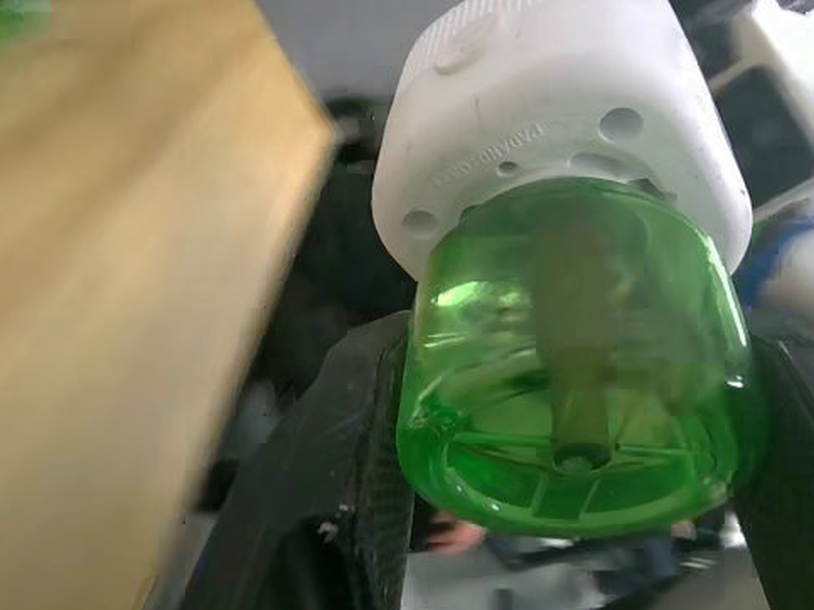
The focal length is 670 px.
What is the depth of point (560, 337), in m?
0.069
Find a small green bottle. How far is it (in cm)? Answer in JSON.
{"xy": [582, 400], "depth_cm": 6.9}
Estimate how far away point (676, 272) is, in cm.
7.8
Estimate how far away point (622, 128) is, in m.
0.089
